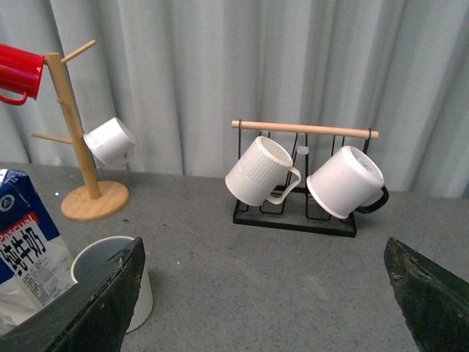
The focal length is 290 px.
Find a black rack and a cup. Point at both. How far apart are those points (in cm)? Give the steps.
Black rack: pixel (298, 214), depth ≈ 56.8 cm
Cup: pixel (266, 164), depth ≈ 46.3 cm
Offset across the image ≈ 11.8 cm
Depth offset = 56.8 - 46.3 = 10.5 cm
Distance = √(offset across the image² + depth offset²) = √(11.8² + 10.5²) = 15.8 cm
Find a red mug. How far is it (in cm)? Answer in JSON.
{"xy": [22, 66], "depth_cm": 42.4}
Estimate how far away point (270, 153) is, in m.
0.462
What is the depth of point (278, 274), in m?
0.447
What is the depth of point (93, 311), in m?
0.069
